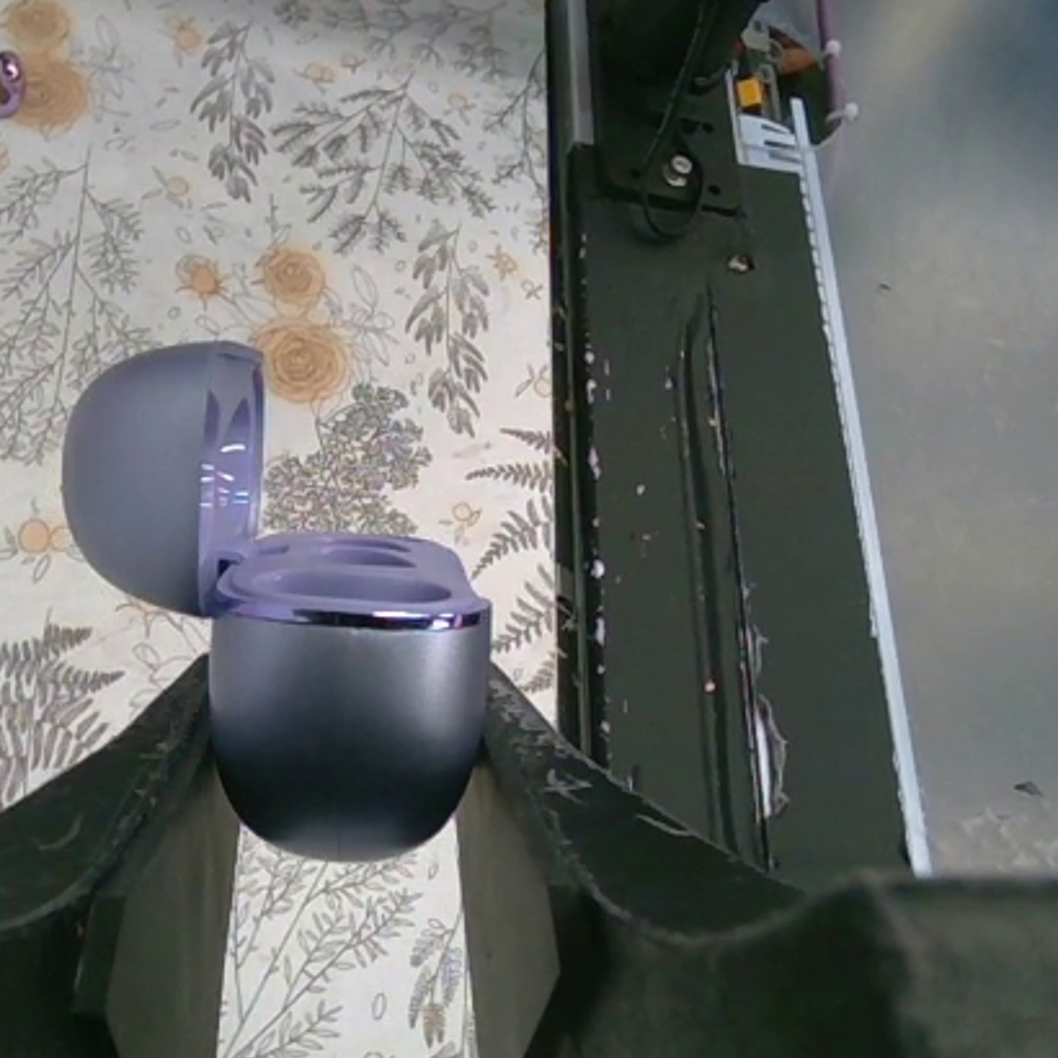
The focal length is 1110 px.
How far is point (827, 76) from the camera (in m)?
0.580
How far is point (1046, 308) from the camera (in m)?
0.549
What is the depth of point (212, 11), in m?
0.521
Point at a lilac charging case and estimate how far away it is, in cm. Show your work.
Position in the image: (347, 651)
Opposite edges: (149, 351), (435, 830)
Apparent size = √((435 − 149)² + (830 − 351)²) = 558 px
Physical size ≈ 5.3 cm
Distance from the camera = focal length × physical size ÷ apparent size = 1110 × 5.3 ÷ 558 = 10.5 cm
